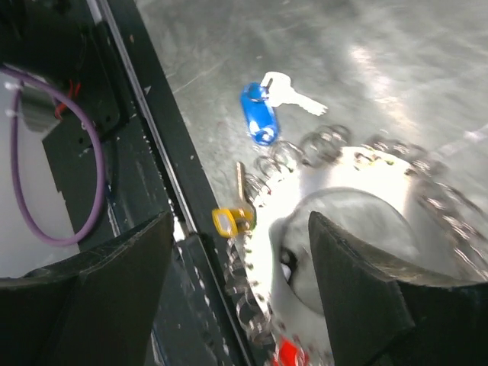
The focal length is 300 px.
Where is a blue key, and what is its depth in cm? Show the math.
Pixel: (263, 127)
Opposite edges: (249, 84), (268, 145)
Span in pixels = √((268 - 249)² + (145 - 84)²) = 64 px
Physical span ≈ 5.0 cm
Distance = focal length × physical span / span in pixels = 300 × 5.0 / 64 = 23.4 cm
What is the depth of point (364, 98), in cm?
19.8
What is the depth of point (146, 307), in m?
0.115
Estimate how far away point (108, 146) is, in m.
0.287
